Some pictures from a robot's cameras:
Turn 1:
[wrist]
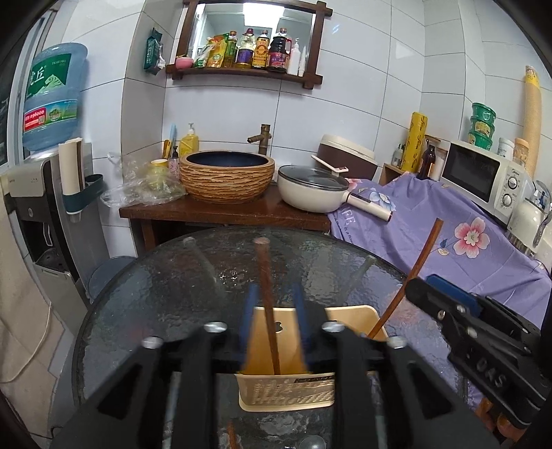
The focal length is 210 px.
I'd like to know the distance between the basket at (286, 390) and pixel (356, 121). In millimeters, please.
around 1216mm
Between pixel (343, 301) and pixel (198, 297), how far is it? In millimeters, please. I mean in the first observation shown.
around 296mm
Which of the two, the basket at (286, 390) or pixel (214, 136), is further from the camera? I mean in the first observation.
pixel (214, 136)
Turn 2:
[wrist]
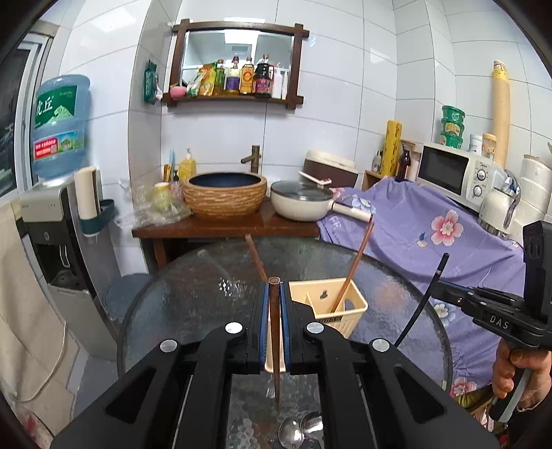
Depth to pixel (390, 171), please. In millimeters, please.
around 1116mm
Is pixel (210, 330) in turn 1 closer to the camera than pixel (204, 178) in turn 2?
yes
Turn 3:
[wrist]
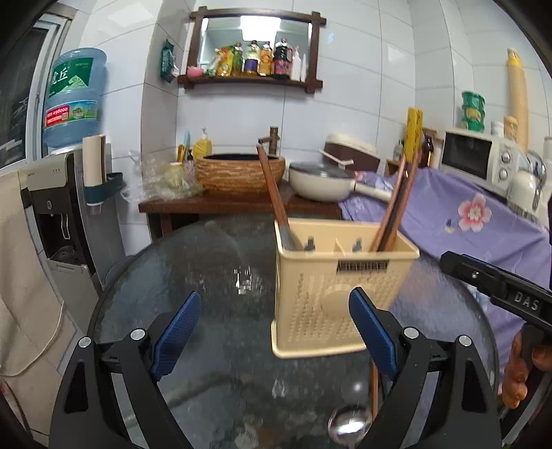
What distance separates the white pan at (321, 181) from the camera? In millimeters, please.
around 753mm
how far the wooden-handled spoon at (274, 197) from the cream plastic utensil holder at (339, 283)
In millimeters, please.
around 103mm
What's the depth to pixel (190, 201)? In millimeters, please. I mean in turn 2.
around 823mm
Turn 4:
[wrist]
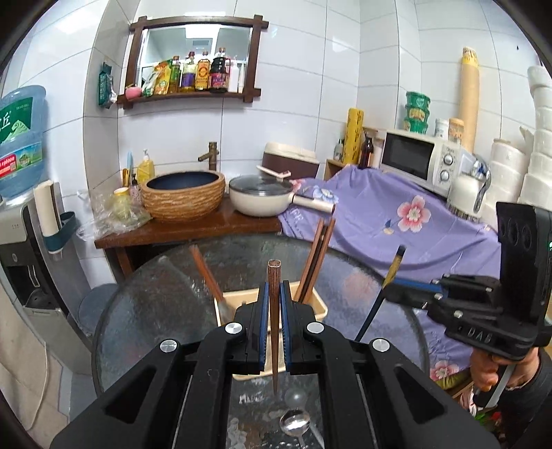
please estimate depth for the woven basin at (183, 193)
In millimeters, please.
around 710mm
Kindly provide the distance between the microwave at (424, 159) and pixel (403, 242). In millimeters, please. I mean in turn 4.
around 408mm
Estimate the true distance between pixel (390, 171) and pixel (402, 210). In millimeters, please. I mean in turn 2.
around 336mm
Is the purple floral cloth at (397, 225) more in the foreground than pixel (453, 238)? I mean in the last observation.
no
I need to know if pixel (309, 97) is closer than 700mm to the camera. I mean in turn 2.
no
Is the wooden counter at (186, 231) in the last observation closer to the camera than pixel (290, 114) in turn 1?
yes
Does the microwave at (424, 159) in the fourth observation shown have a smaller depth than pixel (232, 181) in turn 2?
yes
